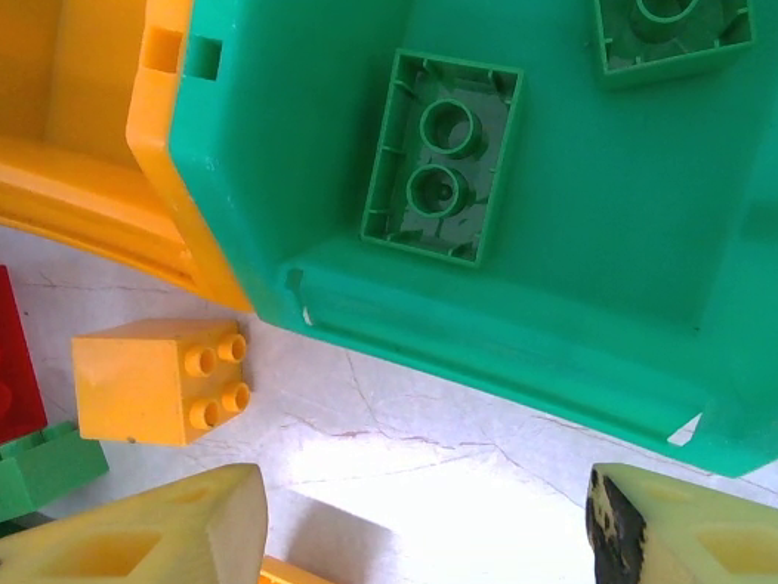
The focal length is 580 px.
If you swept your gaze across the photo from one side edge to the other, which edge, right or left, should you start from to reach the orange bin seen at 70,9 as late as possible?
=> Right.
If the small green studded plastic brick seen at 3,482 were knocked directly away from the yellow brick seen at 159,382, would it slide toward the left or right edge of the picture?
=> Left.
Between the small green studded plastic brick seen at 3,482 and the yellow brick seen at 159,382, which has the larger pixel column number, counting from the image's left edge: the small green studded plastic brick seen at 3,482 or the yellow brick seen at 159,382?
=> The yellow brick.
